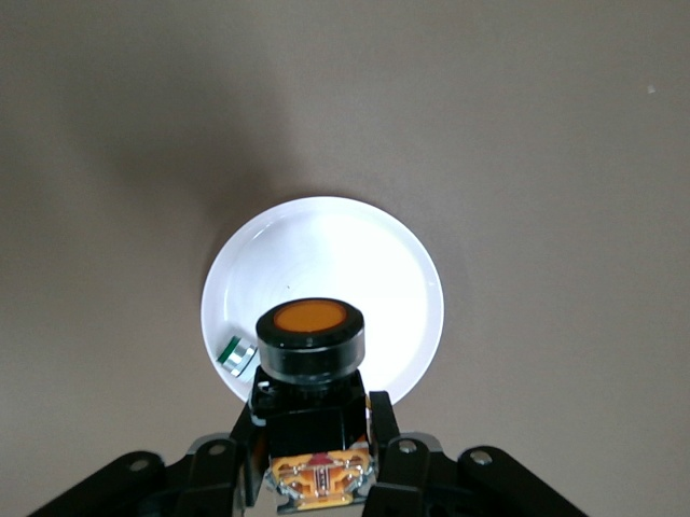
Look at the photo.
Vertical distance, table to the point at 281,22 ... 0.0 inches.
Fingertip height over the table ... 6.7 inches.
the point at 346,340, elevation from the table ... 8.0 inches.
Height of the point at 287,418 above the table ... 8.0 inches.
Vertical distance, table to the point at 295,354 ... 8.1 inches.
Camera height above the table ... 12.6 inches.
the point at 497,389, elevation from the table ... 0.0 inches.
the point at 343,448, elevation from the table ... 8.0 inches.
